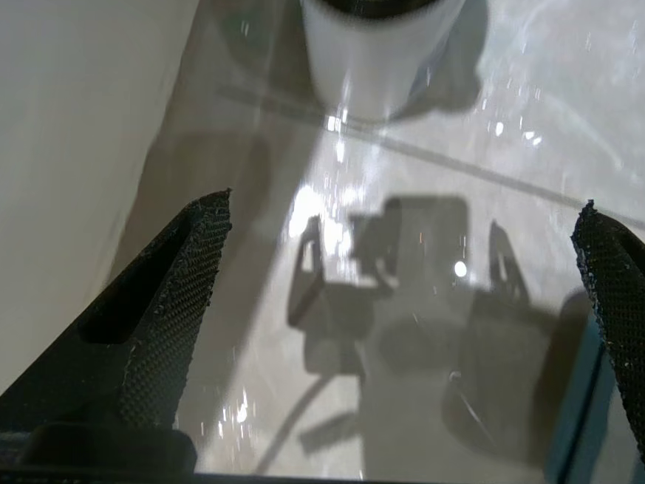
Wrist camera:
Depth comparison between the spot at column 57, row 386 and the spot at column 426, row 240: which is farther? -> The spot at column 426, row 240.
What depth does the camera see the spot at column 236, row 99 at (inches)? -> 11.0 in.
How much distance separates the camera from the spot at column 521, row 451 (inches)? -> 10.7 in.
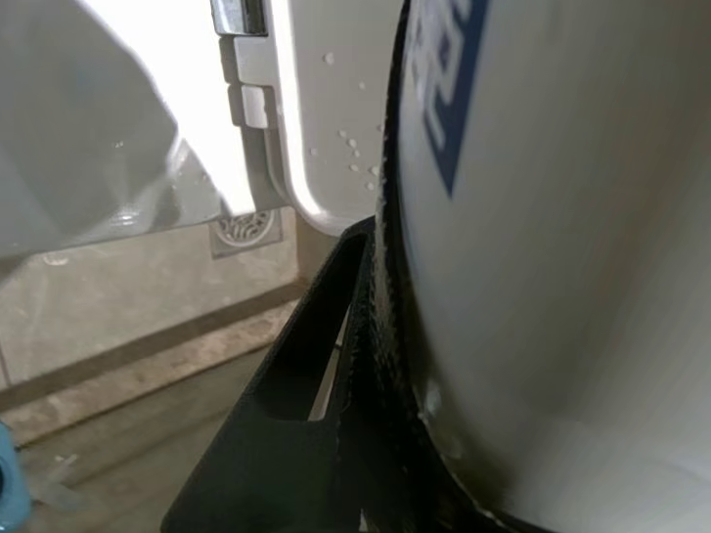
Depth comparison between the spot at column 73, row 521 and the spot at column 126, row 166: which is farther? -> The spot at column 73, row 521.
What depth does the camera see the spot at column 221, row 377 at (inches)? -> 33.1 in.
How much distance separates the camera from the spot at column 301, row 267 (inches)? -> 37.4 in.
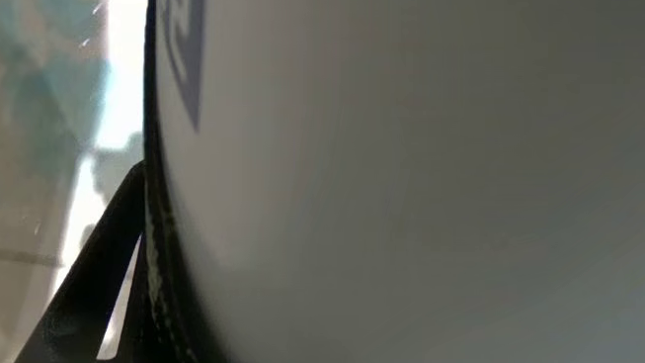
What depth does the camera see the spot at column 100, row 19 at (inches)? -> 15.8 in.
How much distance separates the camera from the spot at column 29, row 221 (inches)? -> 15.0 in.
